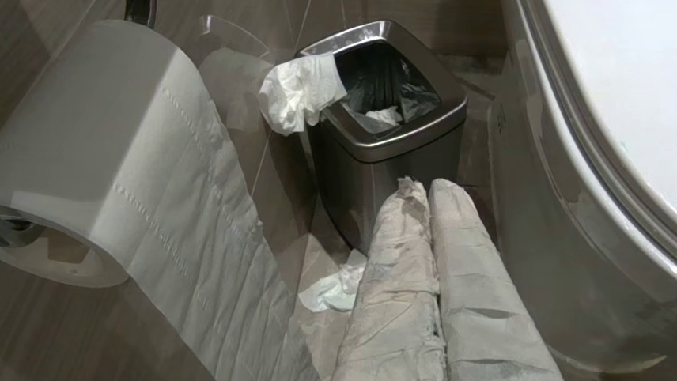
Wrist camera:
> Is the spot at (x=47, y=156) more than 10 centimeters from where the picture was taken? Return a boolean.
true
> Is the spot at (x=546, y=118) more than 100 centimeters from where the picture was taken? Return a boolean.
false
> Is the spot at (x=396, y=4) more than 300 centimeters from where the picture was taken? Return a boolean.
false
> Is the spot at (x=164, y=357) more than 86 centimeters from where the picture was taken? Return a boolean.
false
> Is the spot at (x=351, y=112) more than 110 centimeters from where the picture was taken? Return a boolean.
false
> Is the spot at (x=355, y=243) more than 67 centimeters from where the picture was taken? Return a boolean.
true
